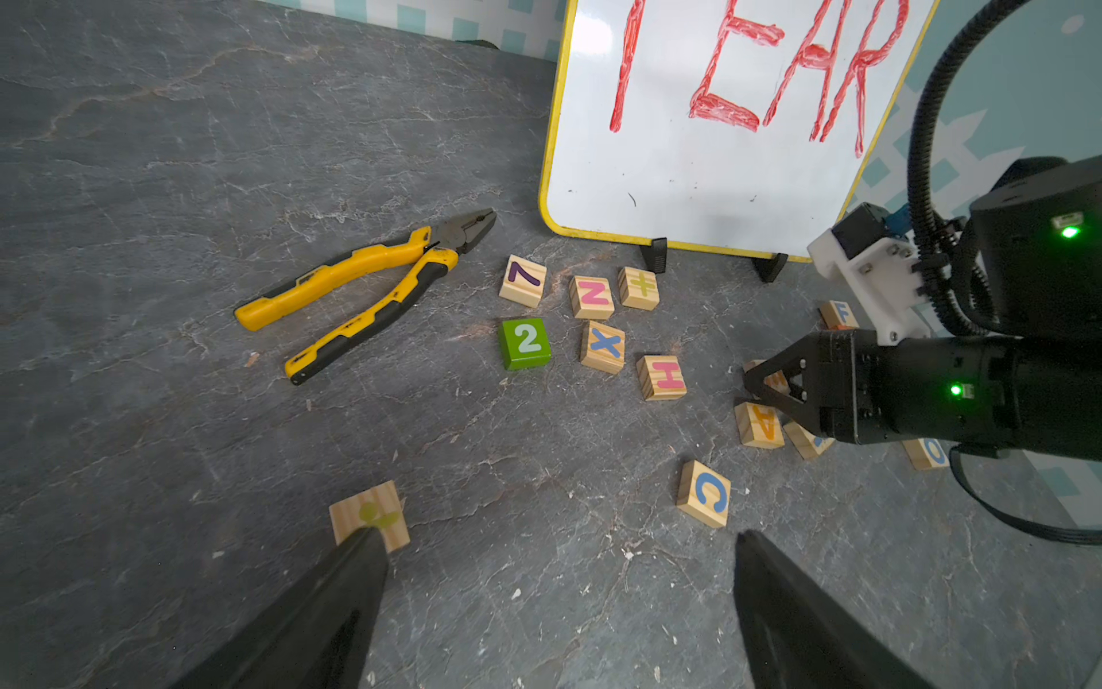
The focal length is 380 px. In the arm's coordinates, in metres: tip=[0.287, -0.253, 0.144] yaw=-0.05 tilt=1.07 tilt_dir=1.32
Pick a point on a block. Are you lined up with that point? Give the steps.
Block: at (758, 425)
Where the gripper would land if lowered straight down: (467, 574)
Offset right in the image ≈ 0.209 m
Offset up in the image ≈ 0.096 m
Image right, in the arm's axes = (cos(yaw), sin(yaw)) = (cos(-0.05), sin(-0.05)) = (0.999, -0.050)
Image up, in the arm's axes = (-sin(yaw), cos(yaw)) = (0.050, 0.999)
Move = offset right × image right + offset up × image up = 0.209 × (0.999, -0.050) + 0.096 × (0.050, 0.999) = (0.214, 0.085) m
Target = tip + move = (0.287, -0.253) + (0.214, 0.085) = (0.501, -0.168) m
Length of the move = √(0.214² + 0.085²) = 0.230 m
Lined up (within 0.02 m)? 0.230 ≥ 0.02, so no
